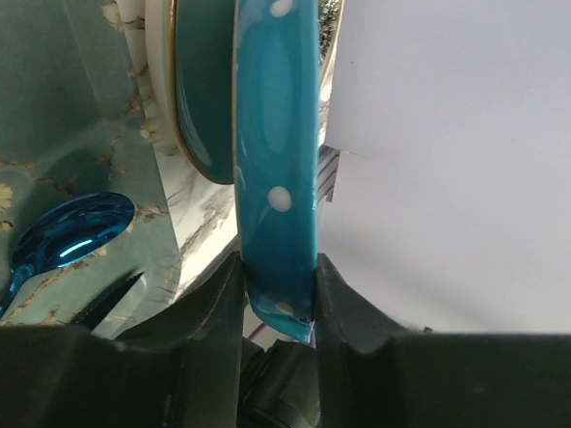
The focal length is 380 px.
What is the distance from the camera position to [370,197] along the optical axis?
538mm

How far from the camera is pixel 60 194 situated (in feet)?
0.562

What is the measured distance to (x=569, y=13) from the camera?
1.016 feet

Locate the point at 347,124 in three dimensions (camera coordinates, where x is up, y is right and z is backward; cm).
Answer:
(11.5, 8.0, -48.5)

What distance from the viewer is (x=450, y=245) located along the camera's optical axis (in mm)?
517

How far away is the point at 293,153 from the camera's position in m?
0.108

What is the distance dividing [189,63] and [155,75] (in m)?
0.019

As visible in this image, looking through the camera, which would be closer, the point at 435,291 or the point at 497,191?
the point at 497,191

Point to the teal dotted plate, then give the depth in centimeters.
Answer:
[276,121], 10.7 centimeters

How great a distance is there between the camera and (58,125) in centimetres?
15.8

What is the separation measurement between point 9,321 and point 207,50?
0.151 metres

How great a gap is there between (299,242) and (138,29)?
0.124 m

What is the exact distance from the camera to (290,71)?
0.105 m

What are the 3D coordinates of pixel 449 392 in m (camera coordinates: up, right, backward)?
(-0.015, 0.013, -0.030)

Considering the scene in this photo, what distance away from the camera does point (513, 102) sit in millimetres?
371

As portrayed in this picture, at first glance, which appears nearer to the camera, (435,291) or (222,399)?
(222,399)

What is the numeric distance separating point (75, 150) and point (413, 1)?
343 millimetres

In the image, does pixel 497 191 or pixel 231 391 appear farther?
pixel 497 191
